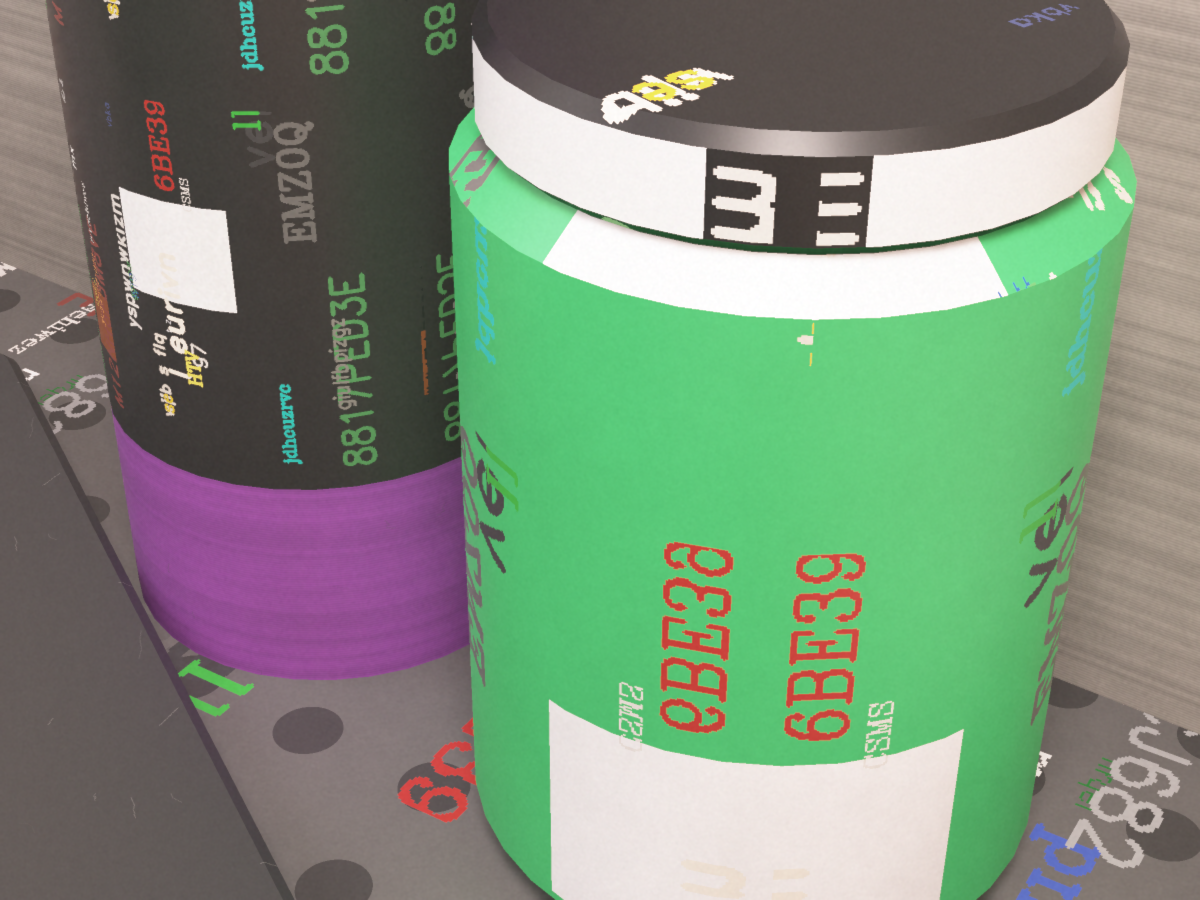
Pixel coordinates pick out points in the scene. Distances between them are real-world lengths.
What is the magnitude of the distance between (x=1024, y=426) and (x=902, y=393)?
0.068ft

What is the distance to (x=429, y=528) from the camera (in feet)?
1.052

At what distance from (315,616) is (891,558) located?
124 mm

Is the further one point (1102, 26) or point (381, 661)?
point (381, 661)

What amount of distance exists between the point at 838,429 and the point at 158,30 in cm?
11.7

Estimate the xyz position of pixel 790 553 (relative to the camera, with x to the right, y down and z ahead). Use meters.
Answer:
(0.023, 0.012, 0.231)

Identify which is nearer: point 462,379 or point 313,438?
point 462,379

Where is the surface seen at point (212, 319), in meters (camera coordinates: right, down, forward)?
(-0.059, -0.020, 0.294)

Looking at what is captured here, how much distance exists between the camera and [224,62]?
10.61 inches

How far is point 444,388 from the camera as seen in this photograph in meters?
0.308

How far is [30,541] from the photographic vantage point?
0.345m

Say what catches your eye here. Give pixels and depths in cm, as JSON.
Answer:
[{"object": "jar", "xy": [777, 429], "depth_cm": 22.1}]

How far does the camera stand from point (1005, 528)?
239 millimetres

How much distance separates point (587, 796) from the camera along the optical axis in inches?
10.40

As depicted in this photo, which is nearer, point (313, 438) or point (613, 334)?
point (613, 334)

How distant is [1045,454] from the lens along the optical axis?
238 mm

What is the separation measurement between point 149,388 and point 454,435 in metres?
0.050

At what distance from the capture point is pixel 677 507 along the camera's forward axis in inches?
9.07
